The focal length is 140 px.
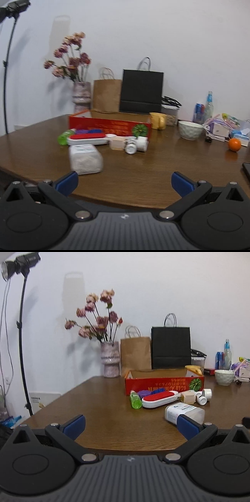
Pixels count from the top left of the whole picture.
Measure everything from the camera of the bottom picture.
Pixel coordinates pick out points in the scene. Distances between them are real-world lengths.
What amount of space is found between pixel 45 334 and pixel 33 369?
0.350m

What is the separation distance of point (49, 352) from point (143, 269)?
3.394 ft

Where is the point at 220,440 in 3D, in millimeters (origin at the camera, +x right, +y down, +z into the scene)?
(66, 44, 76)

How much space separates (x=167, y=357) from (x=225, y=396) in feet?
1.568

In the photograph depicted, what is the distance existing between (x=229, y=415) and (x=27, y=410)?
5.635ft

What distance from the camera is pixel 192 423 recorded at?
0.105 meters

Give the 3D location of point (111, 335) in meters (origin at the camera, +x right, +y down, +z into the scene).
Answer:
(-0.099, -0.296, 1.002)

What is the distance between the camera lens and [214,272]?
777mm

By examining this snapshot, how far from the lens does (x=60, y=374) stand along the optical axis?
45.05 inches

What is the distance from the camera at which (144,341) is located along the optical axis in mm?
940

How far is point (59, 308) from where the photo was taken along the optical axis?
3.391 feet

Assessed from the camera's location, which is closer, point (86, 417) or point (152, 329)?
point (86, 417)

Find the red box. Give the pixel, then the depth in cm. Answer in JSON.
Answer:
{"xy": [163, 384], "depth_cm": 54.8}

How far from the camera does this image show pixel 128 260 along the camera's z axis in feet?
2.869

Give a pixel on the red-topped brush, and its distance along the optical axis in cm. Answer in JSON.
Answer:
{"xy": [160, 399], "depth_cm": 44.3}

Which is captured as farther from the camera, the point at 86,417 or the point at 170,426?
the point at 86,417

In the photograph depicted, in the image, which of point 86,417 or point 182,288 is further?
point 182,288

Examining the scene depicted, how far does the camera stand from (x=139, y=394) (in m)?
0.526

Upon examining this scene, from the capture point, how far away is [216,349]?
0.923 metres
